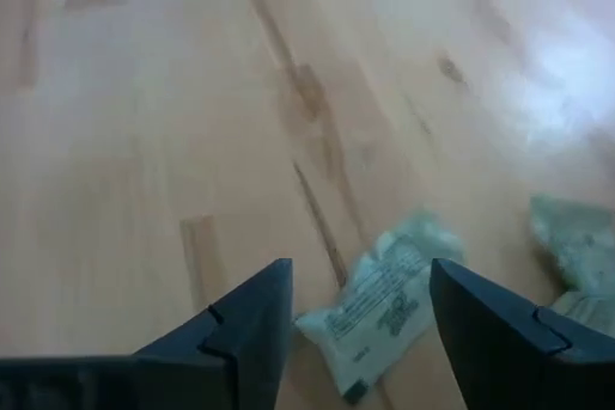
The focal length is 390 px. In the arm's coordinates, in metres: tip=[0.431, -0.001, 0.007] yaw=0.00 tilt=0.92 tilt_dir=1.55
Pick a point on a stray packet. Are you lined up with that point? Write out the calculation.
Stray packet: pixel (364, 330)
Going straight down, the gripper lands at: (369, 288)
Offset right in the picture ≈ -0.002 m
Offset up in the picture ≈ -0.012 m
Picture right, in the arm's axes = (cos(yaw), sin(yaw)) = (cos(0.00), sin(0.00)) = (1.000, 0.000)
Picture up, in the arm's axes = (-sin(yaw), cos(yaw)) = (0.000, 1.000)
Move = offset right × picture right + offset up × picture up = -0.002 × (1.000, 0.000) + (-0.012) × (0.000, 1.000) = (-0.002, -0.012) m
New position = tip + move = (0.431, -0.001) + (-0.002, -0.012) = (0.429, -0.013) m
Distance to move = √((-0.002)² + (-0.012)²) = 0.012 m
Lined up (within 0.02 m)? 0.012 < 0.02, so yes
